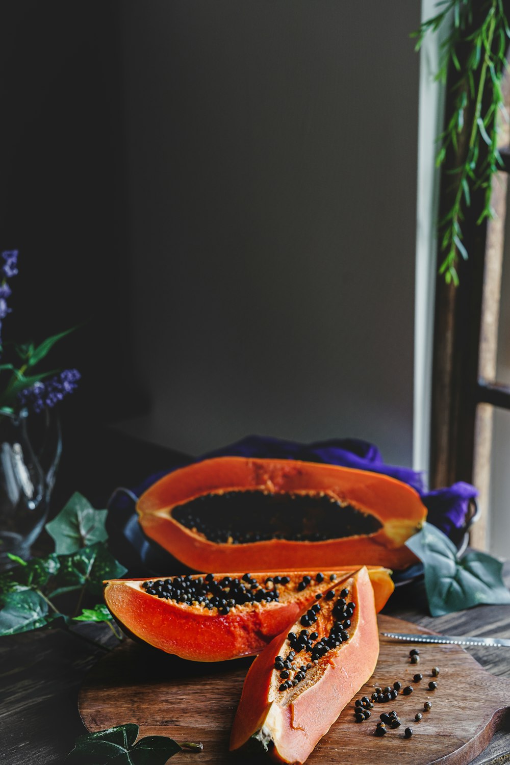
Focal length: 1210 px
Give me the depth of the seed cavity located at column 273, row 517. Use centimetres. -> 116.1 centimetres.
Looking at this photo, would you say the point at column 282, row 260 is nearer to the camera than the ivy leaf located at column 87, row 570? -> No.
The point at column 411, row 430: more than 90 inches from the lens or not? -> No.
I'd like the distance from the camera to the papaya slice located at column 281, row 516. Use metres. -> 1.161 metres.
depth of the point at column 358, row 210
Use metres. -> 1.328 metres.
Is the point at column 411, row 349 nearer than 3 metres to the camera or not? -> Yes.
